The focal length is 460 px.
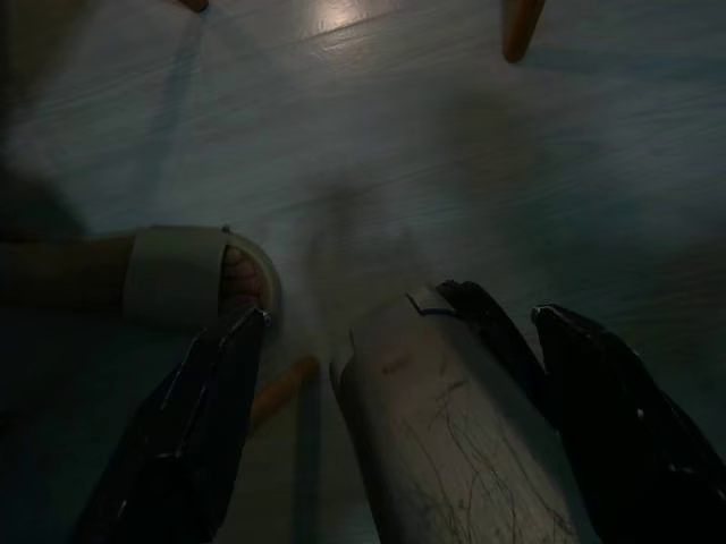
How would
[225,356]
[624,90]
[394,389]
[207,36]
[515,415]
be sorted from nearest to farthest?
[225,356] → [515,415] → [394,389] → [624,90] → [207,36]

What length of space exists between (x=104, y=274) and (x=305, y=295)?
202 mm

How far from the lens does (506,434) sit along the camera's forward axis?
4.63 inches

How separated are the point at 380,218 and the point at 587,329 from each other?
404mm

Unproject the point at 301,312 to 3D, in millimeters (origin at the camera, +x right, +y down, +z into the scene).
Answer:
(-69, 44, 495)

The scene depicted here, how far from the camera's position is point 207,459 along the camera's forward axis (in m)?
0.072

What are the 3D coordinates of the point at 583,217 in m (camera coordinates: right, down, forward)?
(0.219, -0.055, 0.462)

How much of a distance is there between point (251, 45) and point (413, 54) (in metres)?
0.185

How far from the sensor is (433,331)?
0.167 metres

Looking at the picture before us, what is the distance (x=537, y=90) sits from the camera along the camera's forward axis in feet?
1.559

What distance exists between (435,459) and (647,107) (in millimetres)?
481

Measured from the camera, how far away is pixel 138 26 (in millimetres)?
545

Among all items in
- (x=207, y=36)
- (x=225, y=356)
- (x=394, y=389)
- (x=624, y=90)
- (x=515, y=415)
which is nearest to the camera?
(x=225, y=356)

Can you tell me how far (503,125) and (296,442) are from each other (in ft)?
1.299

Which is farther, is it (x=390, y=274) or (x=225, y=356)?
(x=390, y=274)

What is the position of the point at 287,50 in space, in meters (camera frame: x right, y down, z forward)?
(-0.088, -0.249, 0.516)

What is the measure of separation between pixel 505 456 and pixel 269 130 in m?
0.469

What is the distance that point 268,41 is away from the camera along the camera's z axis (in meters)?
0.520

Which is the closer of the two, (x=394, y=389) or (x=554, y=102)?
(x=394, y=389)

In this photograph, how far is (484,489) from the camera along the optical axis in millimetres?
108

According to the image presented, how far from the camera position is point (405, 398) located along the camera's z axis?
14.1 cm

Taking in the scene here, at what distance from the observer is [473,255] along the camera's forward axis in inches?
18.67

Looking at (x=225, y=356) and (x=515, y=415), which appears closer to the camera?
(x=225, y=356)
